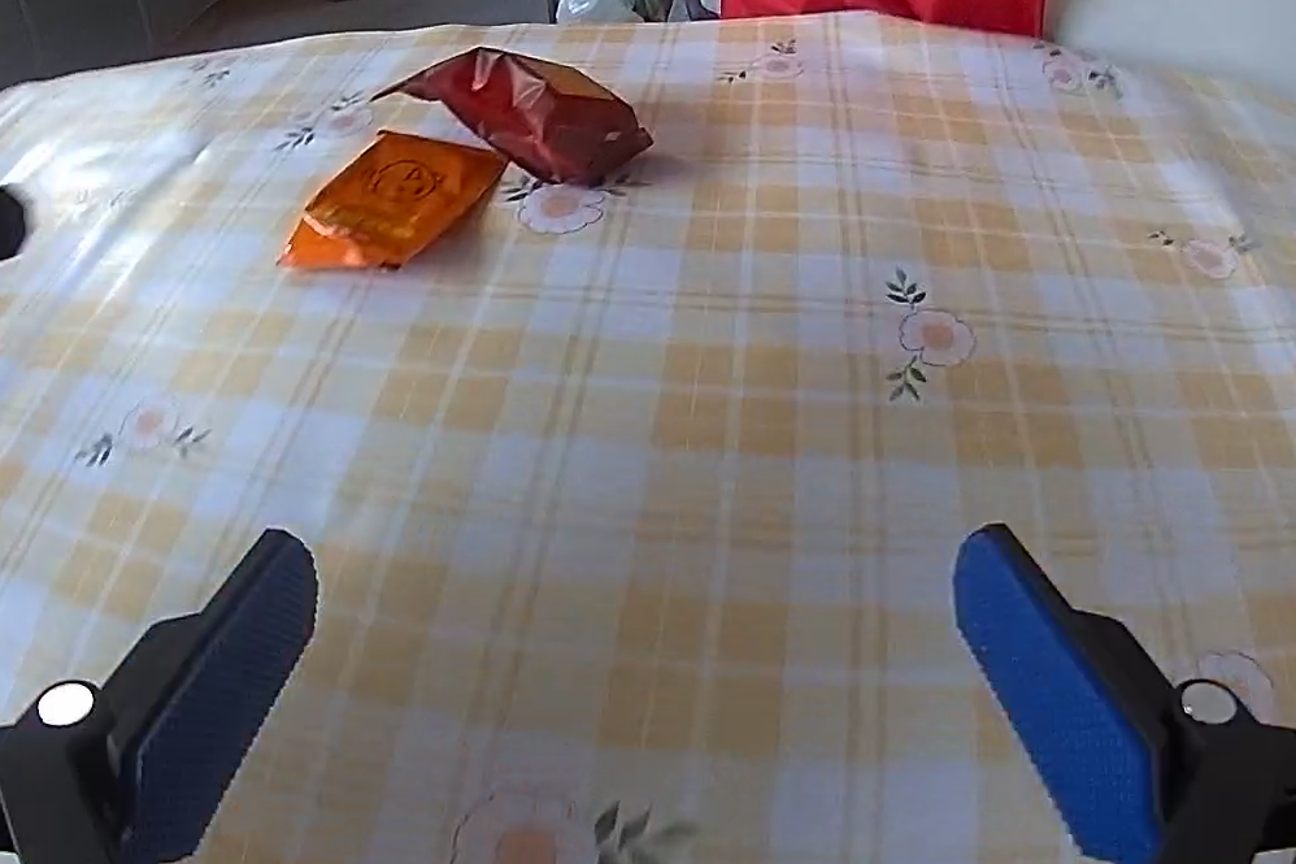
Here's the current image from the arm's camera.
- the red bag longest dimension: 0.11 m
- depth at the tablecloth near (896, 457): 0.26 m
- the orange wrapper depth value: 0.36 m
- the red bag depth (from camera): 0.34 m
